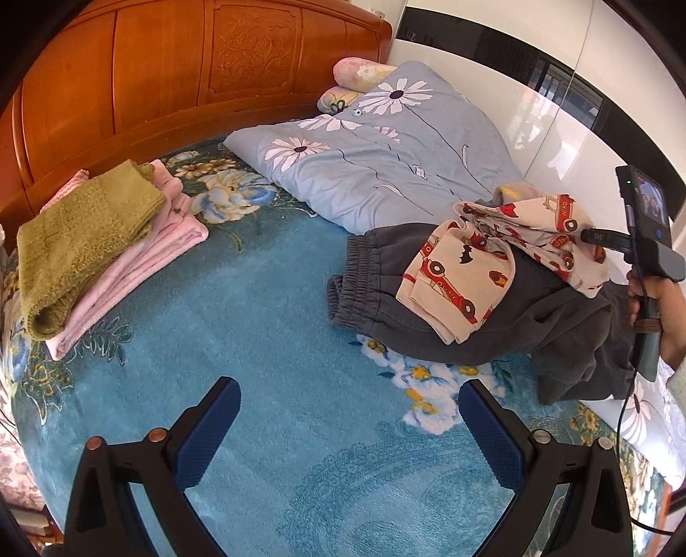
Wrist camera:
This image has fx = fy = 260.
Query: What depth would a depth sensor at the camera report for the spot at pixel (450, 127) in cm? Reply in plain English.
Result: Roughly 66.2 cm.
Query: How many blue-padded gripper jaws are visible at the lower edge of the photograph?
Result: Two
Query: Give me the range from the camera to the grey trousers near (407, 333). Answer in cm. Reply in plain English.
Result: Close to 31.3 cm.
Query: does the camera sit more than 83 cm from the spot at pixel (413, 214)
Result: no
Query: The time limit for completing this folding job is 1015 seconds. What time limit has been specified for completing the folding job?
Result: 1015 seconds
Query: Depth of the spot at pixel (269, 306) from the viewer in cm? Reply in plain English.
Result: Roughly 32.5 cm.
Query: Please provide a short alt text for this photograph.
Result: Clothing and folded textiles lie on a bed while a hand-held gripper grasps a printed garment.
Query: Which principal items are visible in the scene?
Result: Trousers, printed garment, folded textiles, quilt, bed, headboard, gripper
